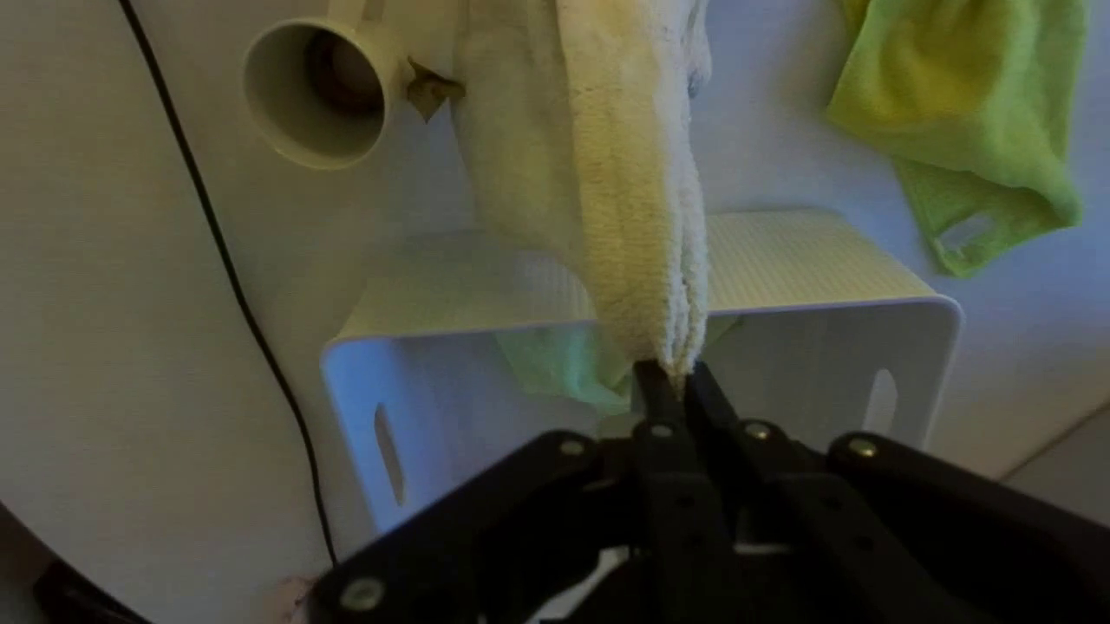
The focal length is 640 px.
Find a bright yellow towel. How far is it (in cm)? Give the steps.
Pixel: (963, 96)
Edge pixels: (856, 139), (1068, 139)
Apparent span = 1068 - 856 = 212 px
Real span ≈ 14.3 cm
Depth = focal length * real span / apparent span = 640 * 14.3 / 212 = 43.2 cm
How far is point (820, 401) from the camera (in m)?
0.56
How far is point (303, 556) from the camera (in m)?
0.73
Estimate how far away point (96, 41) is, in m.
0.44
